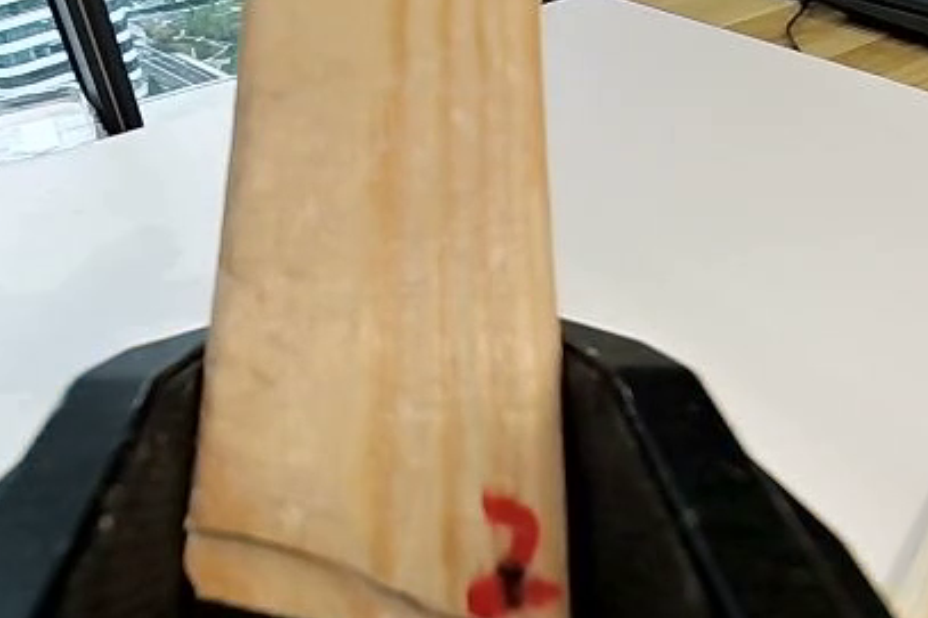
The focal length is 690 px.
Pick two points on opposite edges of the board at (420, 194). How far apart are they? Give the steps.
Real size ~ 3.8 cm
Edges: (229, 194), (546, 194)
Apparent size = 546 - 229 = 317 px
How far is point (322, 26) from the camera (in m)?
0.09
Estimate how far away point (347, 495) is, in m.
0.07
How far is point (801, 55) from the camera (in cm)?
45.4
